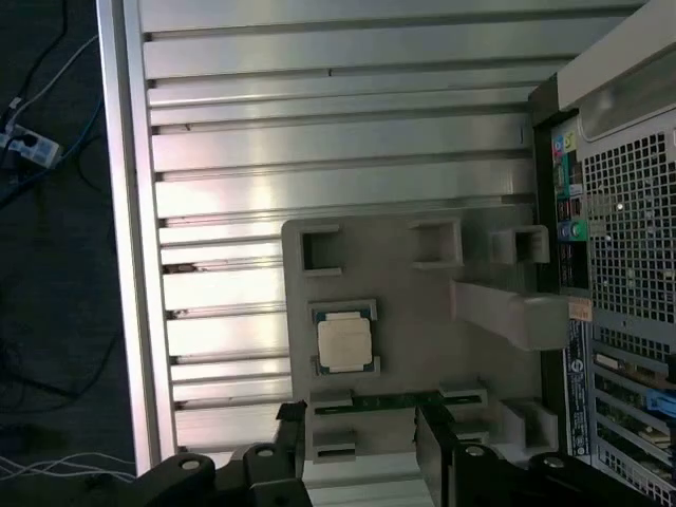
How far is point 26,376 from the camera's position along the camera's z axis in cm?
115.2

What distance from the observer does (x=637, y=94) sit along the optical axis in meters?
0.25

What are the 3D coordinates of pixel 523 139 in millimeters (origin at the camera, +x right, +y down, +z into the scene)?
(162, -104, 362)

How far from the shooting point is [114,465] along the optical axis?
1167mm

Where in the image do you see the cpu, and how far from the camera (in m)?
[345,340], 0.341 m

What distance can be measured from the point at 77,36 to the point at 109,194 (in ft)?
1.43

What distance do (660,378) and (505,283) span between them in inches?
5.12

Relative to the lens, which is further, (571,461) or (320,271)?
(320,271)

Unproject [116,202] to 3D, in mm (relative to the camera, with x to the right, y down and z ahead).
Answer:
(-187, -48, 351)

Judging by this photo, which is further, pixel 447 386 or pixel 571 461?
pixel 447 386

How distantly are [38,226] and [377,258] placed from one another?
115.7 centimetres

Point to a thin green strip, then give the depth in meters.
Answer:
(370, 399), 0.351 meters

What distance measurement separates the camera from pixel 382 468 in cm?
36.7

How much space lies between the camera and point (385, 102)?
359mm

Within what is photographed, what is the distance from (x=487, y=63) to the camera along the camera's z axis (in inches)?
14.17

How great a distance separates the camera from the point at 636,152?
10.07 inches

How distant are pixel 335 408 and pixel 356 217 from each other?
0.16 metres

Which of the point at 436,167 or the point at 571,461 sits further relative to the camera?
the point at 436,167

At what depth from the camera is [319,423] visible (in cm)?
35.6
